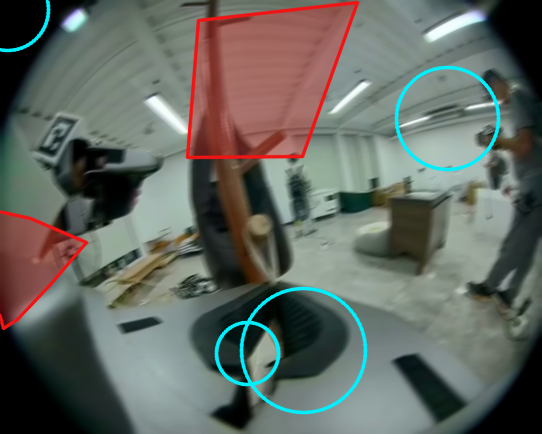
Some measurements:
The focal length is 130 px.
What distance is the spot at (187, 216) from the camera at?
Roughly 3.68 m.
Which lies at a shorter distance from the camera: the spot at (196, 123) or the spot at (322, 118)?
I'd say the spot at (196, 123).
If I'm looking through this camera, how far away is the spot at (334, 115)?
About 3.34 m from the camera.
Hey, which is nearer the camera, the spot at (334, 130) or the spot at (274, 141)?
The spot at (274, 141) sits closer.
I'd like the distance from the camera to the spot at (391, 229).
The camera is 1.30 m from the spot at (391, 229).
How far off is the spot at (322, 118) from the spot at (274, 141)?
Around 4.87 m, point to point.
